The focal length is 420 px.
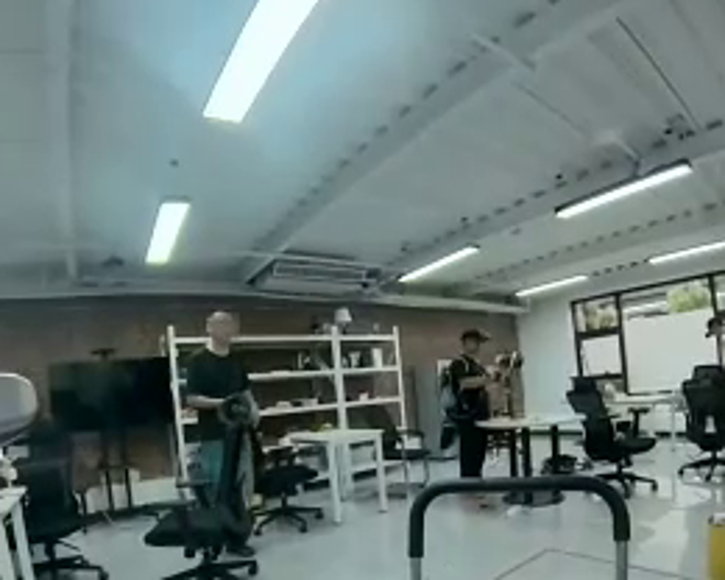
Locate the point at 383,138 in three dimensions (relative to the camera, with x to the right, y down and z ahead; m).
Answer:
(0.145, -1.058, 3.005)

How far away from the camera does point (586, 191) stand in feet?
11.975

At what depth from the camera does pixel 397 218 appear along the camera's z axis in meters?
4.384

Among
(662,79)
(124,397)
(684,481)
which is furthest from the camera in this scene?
(124,397)

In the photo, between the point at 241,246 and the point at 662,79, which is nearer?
the point at 662,79

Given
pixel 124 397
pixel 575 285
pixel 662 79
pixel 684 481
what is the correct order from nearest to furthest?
pixel 662 79, pixel 684 481, pixel 124 397, pixel 575 285

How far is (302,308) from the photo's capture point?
525.9 cm

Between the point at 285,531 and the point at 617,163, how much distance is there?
4.171 metres

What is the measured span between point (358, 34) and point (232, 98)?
2.442ft

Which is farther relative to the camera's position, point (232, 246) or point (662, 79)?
point (232, 246)

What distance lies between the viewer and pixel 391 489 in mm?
4161

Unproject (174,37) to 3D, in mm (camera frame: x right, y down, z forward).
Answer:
(-873, -1264, 1929)

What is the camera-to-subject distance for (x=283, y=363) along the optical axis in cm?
490.0

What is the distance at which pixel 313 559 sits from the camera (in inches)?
93.80

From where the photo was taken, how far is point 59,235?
137.85 inches

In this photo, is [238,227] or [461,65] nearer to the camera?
[461,65]

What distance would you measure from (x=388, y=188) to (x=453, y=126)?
93.4 centimetres

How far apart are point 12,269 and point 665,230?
22.807 feet

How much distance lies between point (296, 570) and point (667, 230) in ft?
16.368

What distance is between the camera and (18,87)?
1.882m

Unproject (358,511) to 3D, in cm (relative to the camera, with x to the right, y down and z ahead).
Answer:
(-2.8, 197.4, 343.6)

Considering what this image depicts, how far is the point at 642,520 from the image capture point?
95.60 inches

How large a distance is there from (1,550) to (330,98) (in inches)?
115.92
